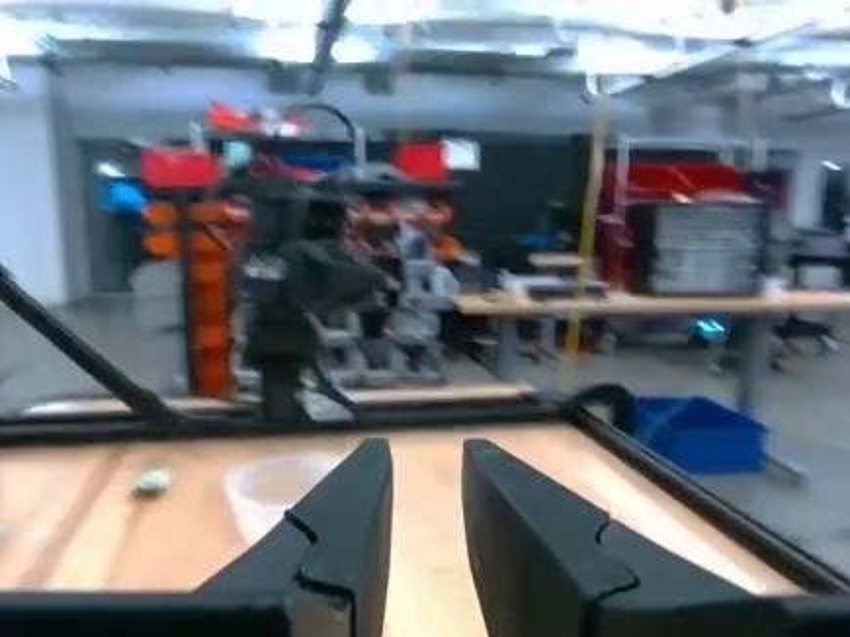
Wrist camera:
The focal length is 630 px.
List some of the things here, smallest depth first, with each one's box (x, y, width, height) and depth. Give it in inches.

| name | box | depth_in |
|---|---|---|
| white plastic container | [225, 451, 119, 92] | 20.6 |
| green crumpled object | [135, 467, 37, 29] | 24.3 |
| red bin | [393, 143, 56, 39] | 92.6 |
| red bin | [141, 149, 80, 39] | 99.1 |
| blue plastic bin | [633, 397, 135, 78] | 104.1 |

